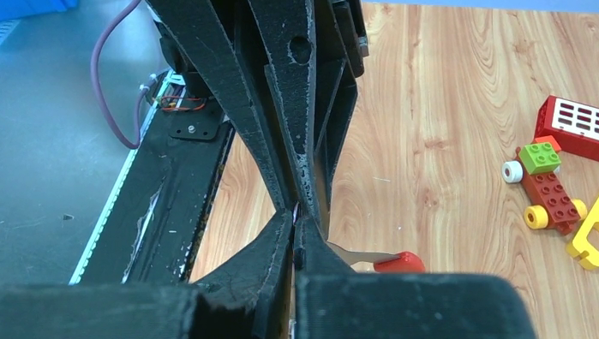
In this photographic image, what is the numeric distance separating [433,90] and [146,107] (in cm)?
44.2

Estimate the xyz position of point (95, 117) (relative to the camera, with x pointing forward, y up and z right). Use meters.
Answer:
(0.568, 0.079, -0.311)

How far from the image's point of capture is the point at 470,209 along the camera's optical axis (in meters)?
0.448

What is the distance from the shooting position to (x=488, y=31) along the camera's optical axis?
2.046ft

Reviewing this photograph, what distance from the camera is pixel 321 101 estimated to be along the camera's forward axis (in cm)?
15.8

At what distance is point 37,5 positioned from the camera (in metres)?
0.706

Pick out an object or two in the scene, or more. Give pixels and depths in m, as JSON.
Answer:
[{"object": "small toy car", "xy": [550, 191], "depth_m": 0.419}]

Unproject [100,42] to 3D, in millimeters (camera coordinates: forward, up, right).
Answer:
(420, 143, -224)

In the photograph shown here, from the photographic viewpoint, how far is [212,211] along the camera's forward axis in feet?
1.541

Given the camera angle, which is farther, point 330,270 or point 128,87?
point 128,87

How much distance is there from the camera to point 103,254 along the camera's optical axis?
1.460 ft

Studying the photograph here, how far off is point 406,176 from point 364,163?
5.8 cm

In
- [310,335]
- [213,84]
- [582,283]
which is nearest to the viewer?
[310,335]

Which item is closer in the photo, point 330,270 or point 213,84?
point 330,270

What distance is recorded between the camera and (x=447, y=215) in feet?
1.463

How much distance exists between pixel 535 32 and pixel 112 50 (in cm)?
73.0

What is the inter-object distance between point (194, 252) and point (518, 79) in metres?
0.537

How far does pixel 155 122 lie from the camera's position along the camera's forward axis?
1.816 ft
